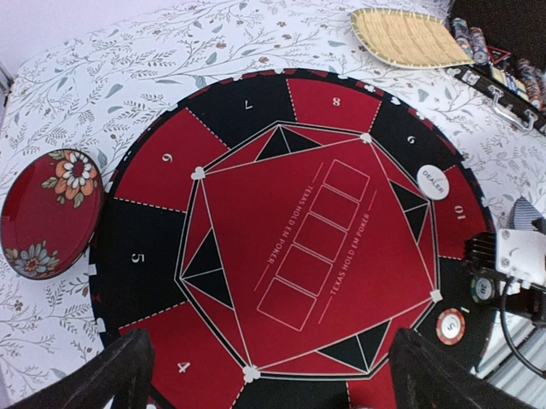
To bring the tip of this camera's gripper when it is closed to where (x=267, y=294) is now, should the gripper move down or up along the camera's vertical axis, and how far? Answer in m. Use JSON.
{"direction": "down", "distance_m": 0.035}

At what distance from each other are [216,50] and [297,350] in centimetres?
40.4

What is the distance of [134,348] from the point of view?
80 mm

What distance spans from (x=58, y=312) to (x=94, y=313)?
48 millimetres

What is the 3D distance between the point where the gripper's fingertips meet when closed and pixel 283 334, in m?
0.17

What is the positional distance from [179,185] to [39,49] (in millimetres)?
456

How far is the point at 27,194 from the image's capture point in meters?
0.27

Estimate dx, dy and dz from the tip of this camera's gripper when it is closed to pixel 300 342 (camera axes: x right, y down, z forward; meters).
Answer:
(0.027, 0.078, 0.150)

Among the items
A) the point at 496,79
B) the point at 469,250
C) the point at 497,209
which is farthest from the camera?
the point at 496,79

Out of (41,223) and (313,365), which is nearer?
(313,365)

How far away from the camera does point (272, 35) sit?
413mm

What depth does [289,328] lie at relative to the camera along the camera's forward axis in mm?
249

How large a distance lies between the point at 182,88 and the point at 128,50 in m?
0.15

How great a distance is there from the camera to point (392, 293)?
26.6cm

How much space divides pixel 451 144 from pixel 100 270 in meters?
0.46

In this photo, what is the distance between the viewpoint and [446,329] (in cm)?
24.9

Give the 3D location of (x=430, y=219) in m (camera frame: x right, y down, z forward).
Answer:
(0.183, 0.021, 0.301)

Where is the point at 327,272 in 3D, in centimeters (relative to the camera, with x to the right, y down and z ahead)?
(5.4, 6.9, 27.2)

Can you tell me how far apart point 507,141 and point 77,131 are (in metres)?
0.66

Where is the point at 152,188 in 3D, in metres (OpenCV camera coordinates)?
(-0.127, -0.013, 0.294)

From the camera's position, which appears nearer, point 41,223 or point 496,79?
point 41,223

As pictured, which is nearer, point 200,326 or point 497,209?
point 200,326

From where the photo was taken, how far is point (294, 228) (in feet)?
0.94

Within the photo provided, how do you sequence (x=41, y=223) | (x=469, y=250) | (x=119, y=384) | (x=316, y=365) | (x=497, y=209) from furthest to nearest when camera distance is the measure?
1. (x=497, y=209)
2. (x=41, y=223)
3. (x=316, y=365)
4. (x=469, y=250)
5. (x=119, y=384)

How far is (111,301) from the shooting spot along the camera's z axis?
0.802 ft

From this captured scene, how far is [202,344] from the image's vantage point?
0.24 meters

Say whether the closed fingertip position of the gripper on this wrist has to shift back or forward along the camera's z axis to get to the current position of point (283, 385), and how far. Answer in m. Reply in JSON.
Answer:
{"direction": "forward", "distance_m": 0.133}
